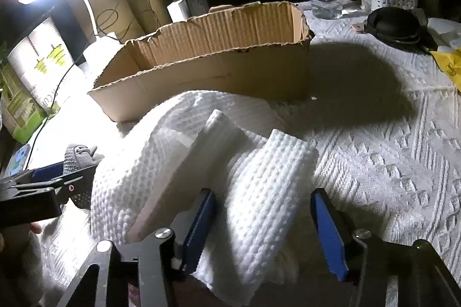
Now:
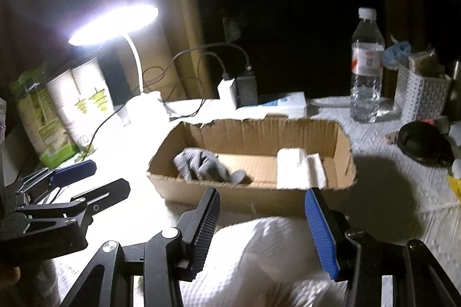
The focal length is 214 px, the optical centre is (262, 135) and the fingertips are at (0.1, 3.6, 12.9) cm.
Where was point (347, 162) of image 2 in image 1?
[301, 29]
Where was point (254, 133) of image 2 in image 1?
[201, 33]
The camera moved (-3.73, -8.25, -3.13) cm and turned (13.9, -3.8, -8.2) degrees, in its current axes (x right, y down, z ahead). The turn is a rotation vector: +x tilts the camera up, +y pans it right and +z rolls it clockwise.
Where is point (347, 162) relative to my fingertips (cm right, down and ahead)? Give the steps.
Same point in image 1: (301, 29)
Lens distortion: too large to triangulate
Estimated depth ≈ 24.1 cm
Right of the camera ≈ 10.2 cm
Down from the camera ≈ 3.2 cm
From the fingertips = (right, down, depth) − fingertips = (10.2, 3.2, 24.1) − (0.1, 3.6, 12.9) = (10.1, -0.4, 11.2) cm
Would the fingertips close on that exact spot? no
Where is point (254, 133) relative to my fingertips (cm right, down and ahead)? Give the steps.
Same point in image 1: (201, 33)
Lens distortion: too large to triangulate
Estimated depth ≈ 33.2 cm
Right of the camera ≈ -1.4 cm
Down from the camera ≈ -0.3 cm
From the fingertips = (right, down, depth) − fingertips = (-1.4, -0.3, 33.2) − (0.1, 3.6, 12.9) = (-1.5, -3.9, 20.3) cm
Would the fingertips close on that exact spot? no
